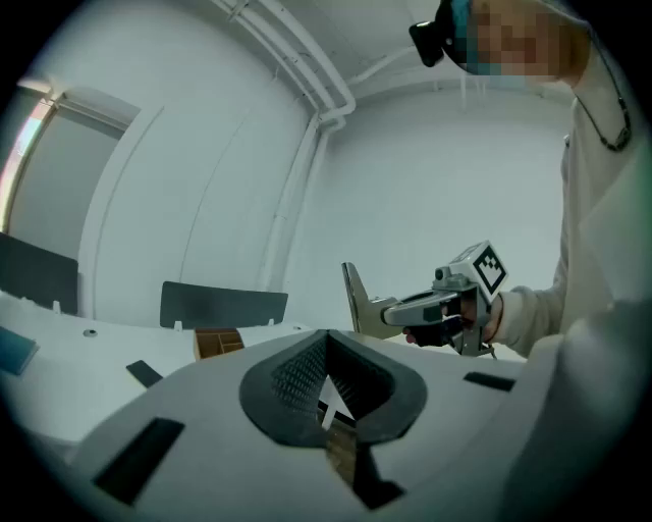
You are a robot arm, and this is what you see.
Looking through the camera, the container at x=218, y=342 is about 0.52 m away.
Looking through the camera, point x=220, y=223 is about 0.81 m away.
Looking through the camera, point x=416, y=316 is about 0.18 m away.
Looking through the camera, point x=384, y=170 is about 1.19 m away.
